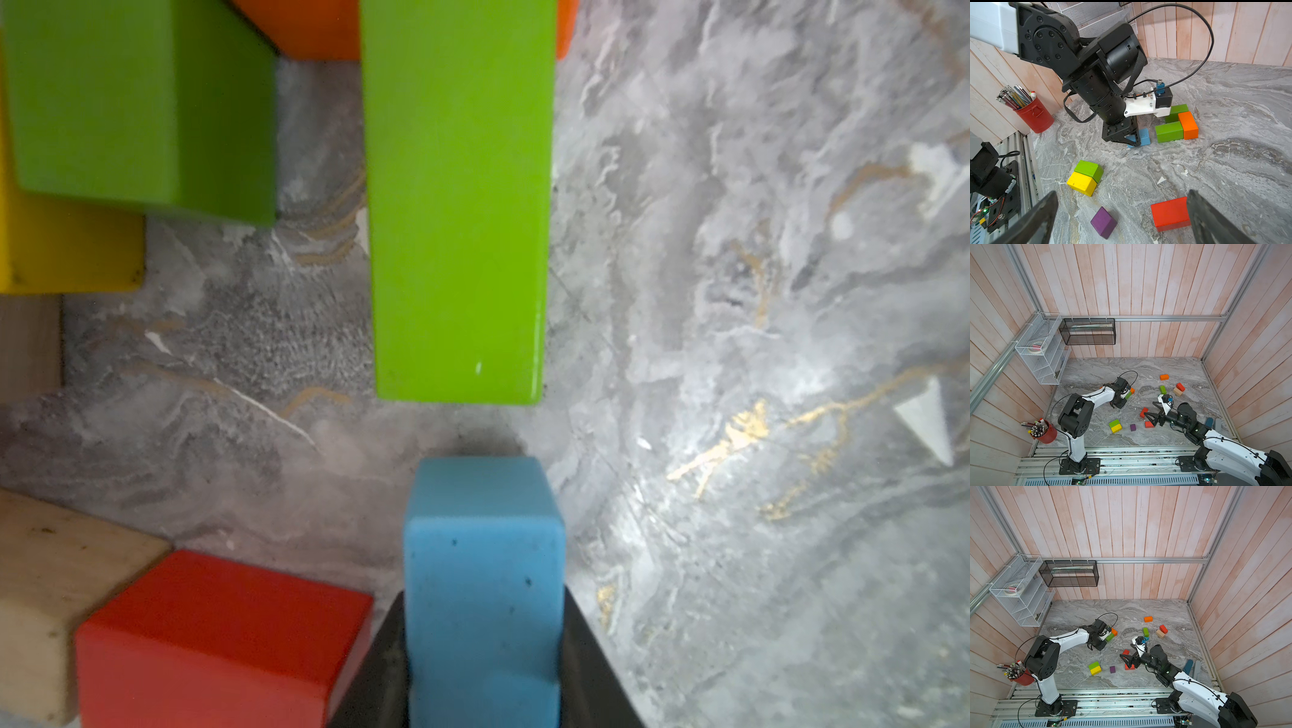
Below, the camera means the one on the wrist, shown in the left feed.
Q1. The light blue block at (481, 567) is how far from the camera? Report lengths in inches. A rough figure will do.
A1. 3 in.

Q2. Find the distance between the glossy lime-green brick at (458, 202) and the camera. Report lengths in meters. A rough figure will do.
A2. 0.06 m.

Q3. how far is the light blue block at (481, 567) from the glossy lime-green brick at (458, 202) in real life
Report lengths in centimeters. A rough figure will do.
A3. 6 cm.

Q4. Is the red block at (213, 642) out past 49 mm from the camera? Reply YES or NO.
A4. YES.

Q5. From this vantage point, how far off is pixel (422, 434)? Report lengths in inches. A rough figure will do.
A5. 4 in.

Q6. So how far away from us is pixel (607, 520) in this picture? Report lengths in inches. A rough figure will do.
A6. 4 in.

